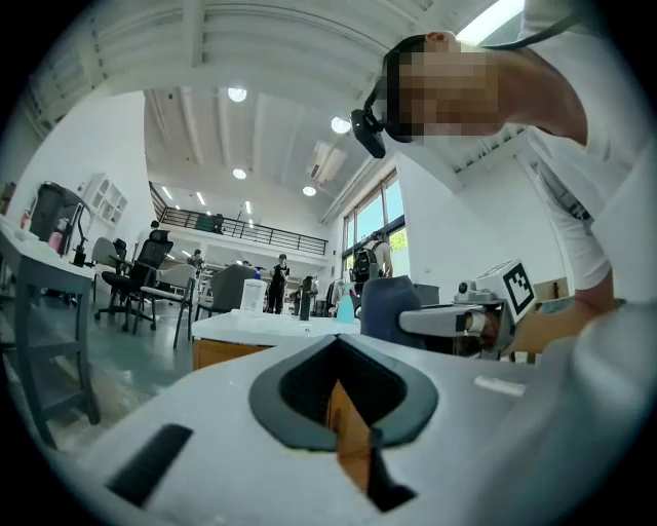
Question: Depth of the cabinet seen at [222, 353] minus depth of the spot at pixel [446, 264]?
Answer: -1.94 m

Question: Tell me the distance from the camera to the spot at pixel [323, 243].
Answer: 7.15 m

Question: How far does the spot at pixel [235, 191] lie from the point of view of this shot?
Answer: 6.14 m

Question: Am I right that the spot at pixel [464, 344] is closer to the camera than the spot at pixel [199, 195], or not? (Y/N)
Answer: Y

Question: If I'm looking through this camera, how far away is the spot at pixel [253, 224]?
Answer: 6.03 m

